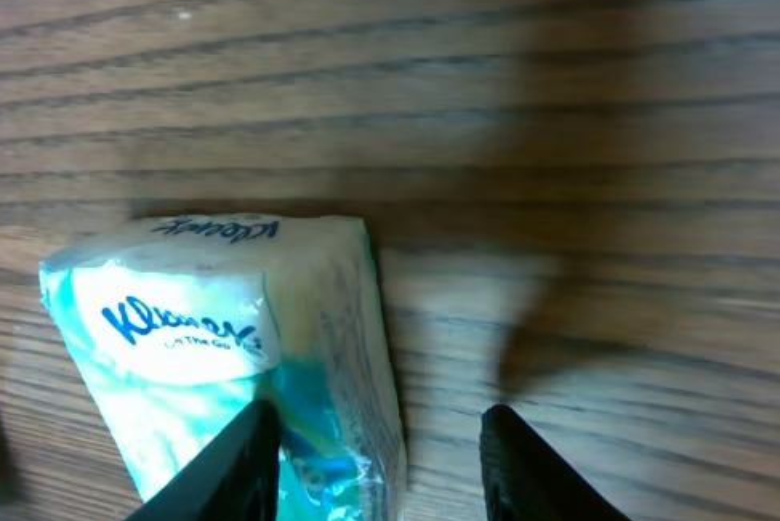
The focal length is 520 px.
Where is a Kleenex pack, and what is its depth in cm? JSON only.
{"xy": [213, 310], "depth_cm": 7.9}
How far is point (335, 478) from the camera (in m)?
0.091
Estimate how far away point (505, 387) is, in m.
0.100
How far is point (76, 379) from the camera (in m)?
0.134
